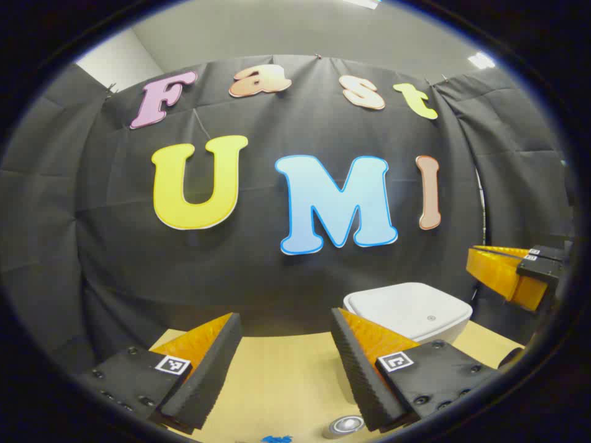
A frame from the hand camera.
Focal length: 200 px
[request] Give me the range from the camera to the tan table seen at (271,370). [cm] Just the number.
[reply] 41
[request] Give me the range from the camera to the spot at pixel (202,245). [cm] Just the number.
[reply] 56
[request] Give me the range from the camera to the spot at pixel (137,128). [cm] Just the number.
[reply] 55
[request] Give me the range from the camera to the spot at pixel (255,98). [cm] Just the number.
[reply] 62
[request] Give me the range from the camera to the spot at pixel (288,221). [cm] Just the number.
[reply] 59
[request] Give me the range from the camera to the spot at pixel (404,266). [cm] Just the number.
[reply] 63
